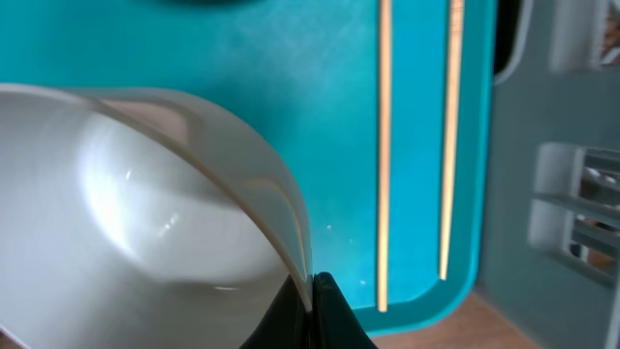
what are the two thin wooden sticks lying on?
on the blue tray
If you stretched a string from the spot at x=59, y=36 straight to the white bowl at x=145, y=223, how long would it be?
About 12.1 cm.
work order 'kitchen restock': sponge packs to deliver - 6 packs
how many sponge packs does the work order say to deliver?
it says to deliver 6 packs.
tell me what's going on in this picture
a close-up from above of a shiny white rounded dish at the left, a blue tray holding two thin wooden sticks, a grey plastic piece at the right and a dark gripper tip at the bottom.
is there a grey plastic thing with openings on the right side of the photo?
yes, there's a grey plastic piece with openings along the right side.
